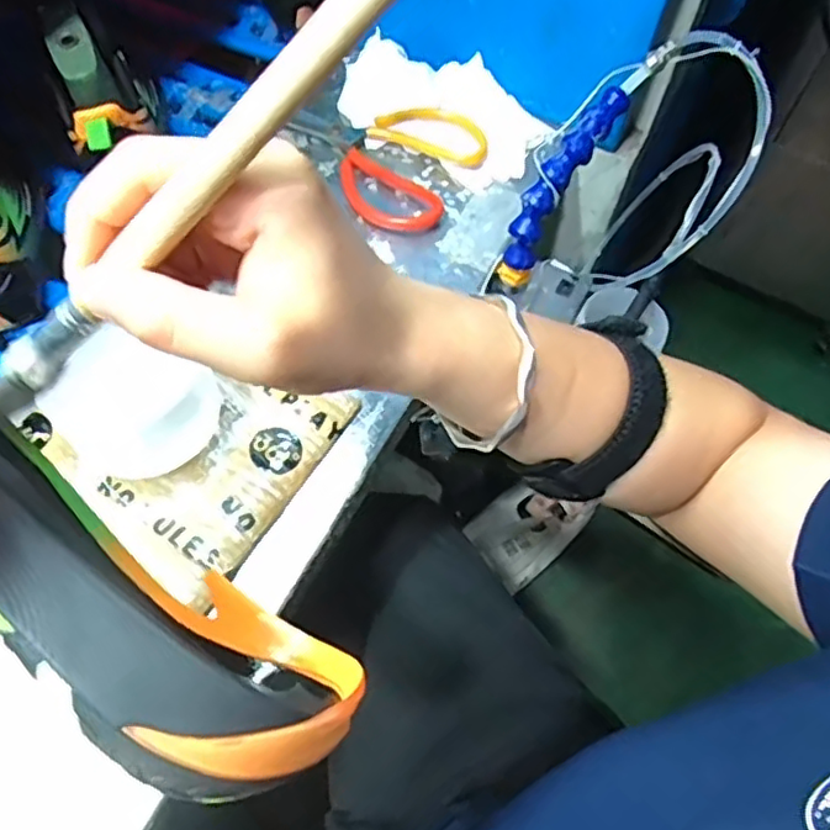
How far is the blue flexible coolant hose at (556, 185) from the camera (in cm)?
52.4
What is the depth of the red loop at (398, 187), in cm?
59.4
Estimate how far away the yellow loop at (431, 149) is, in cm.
62.2
